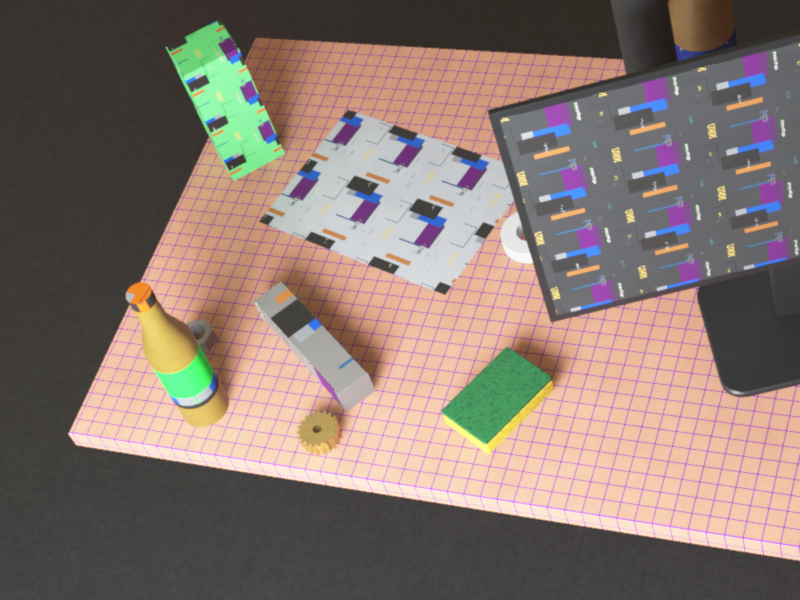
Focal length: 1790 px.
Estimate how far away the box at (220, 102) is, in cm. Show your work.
Actual size ≈ 7.9 cm
Endpoints: (198, 113), (254, 86)
Size in pixels = √((254 − 198)² + (113 − 86)²) = 62 px
Distance from the camera = focal length × actual size ÷ size in pixels = 1790 × 7.9 ÷ 62 = 228.1 cm
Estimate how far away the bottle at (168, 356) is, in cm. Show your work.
Actual size ≈ 5.9 cm
Endpoints: (152, 367), (196, 340)
Size in pixels = √((196 − 152)² + (367 − 340)²) = 52 px
Distance from the camera = focal length × actual size ÷ size in pixels = 1790 × 5.9 ÷ 52 = 203.1 cm
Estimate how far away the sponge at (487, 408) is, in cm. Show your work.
Actual size ≈ 11.6 cm
Endpoints: (462, 434), (532, 364)
Size in pixels = √((532 − 462)² + (434 − 364)²) = 99 px
Distance from the camera = focal length × actual size ÷ size in pixels = 1790 × 11.6 ÷ 99 = 209.7 cm
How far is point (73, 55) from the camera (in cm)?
356.3
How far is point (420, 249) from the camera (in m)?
2.237
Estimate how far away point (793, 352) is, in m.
2.002
